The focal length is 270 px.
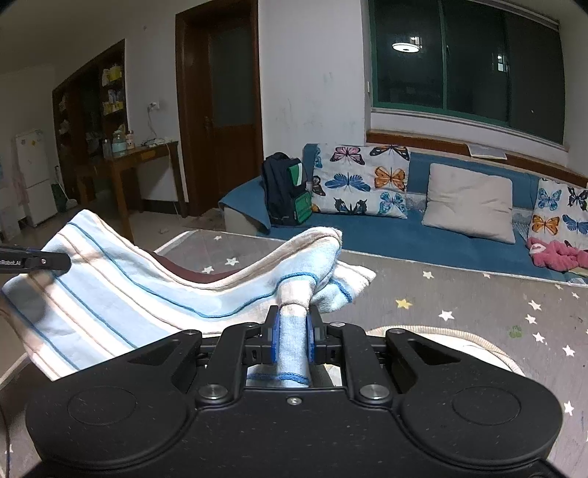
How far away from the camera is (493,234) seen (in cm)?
124.1

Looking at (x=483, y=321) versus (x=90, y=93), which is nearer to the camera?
(x=483, y=321)

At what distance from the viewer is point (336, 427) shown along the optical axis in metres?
0.046

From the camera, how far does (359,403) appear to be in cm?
5.3

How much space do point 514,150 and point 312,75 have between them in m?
1.826

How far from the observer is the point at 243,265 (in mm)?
520

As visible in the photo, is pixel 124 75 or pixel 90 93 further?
pixel 90 93

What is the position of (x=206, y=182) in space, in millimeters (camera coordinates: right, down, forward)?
(-857, -603, 2545)

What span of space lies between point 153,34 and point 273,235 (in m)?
2.445

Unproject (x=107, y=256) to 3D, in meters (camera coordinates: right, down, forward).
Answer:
(-0.190, 0.012, 0.232)

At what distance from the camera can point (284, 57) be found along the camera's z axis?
166.3 centimetres

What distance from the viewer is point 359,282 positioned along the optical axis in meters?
0.174

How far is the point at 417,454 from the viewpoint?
35 millimetres

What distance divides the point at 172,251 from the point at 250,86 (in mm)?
2041

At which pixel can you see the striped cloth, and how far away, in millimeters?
[128,287], 215 millimeters

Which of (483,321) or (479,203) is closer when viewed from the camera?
(483,321)

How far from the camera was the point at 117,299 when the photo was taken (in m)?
0.206

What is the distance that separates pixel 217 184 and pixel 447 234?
2.103 metres
